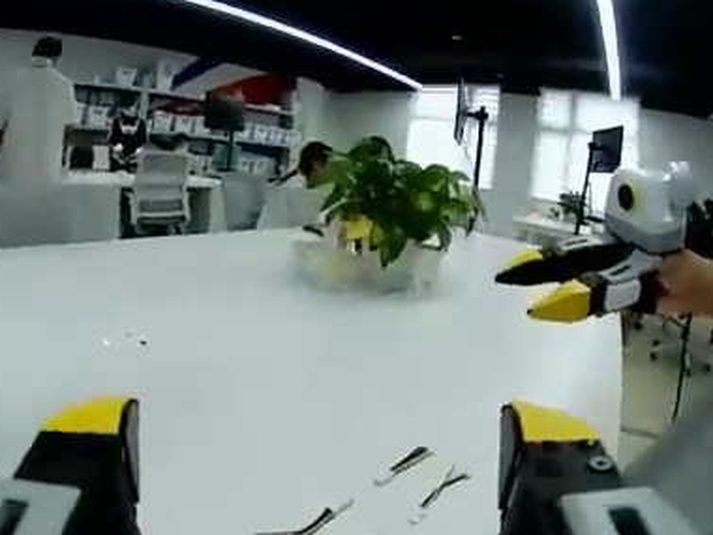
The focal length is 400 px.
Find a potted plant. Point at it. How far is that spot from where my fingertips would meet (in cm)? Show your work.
Where the fingertips would meet: at (318, 376), depth ≈ 12.4 cm
Potted plant: at (396, 211), depth ≈ 82.5 cm
Ahead = object depth - fingertip depth = 82.5 - 12.4 = 70.1 cm
Right of the fingertips ≈ 15.0 cm
Down from the fingertips ≈ -7.7 cm
Straight-line distance = √(ahead² + right² + down²) = √(70.1² + 15.0² + (-7.7)²) = 72.1 cm
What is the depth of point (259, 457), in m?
0.33
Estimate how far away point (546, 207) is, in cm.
483.5
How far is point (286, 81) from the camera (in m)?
6.36
